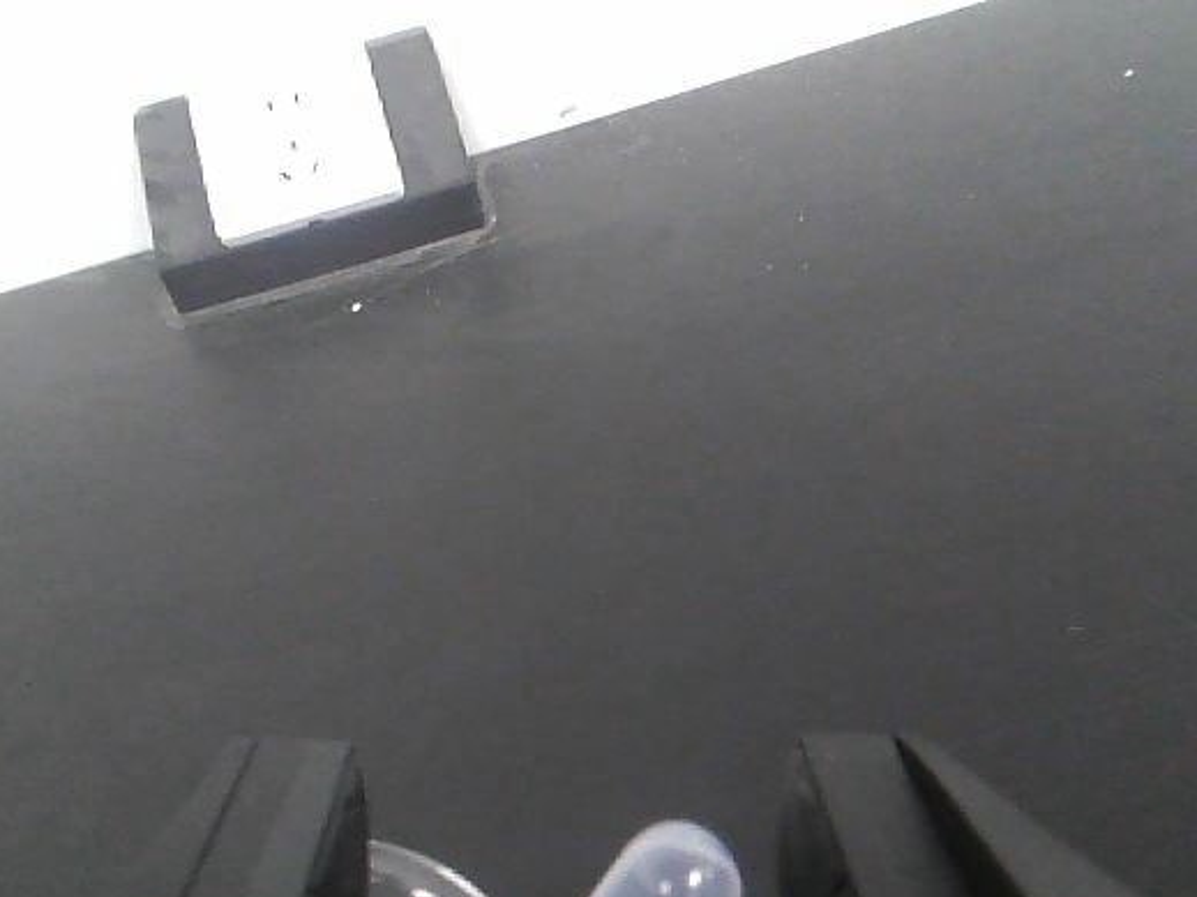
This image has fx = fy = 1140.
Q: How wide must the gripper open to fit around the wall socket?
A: 3.4 inches
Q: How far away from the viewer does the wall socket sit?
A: 20.4 inches
